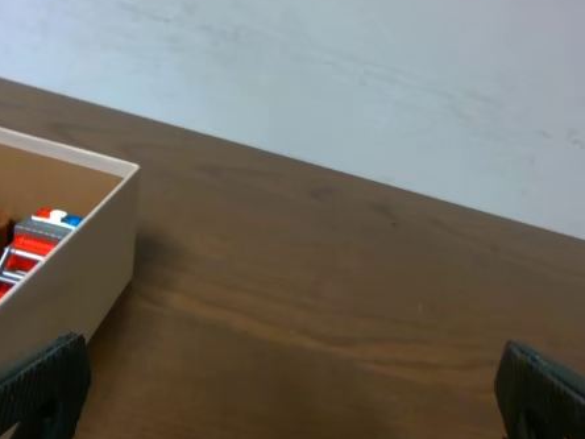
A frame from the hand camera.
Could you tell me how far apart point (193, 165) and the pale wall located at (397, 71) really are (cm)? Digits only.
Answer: 28.2
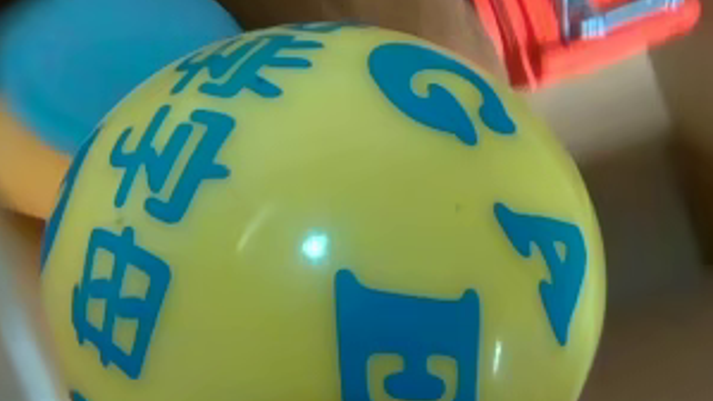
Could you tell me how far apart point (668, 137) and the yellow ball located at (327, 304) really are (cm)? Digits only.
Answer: 23.0
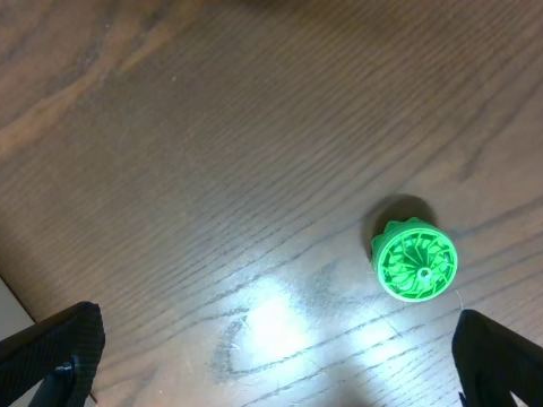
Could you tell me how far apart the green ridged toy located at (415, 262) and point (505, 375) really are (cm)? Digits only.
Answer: 16.1
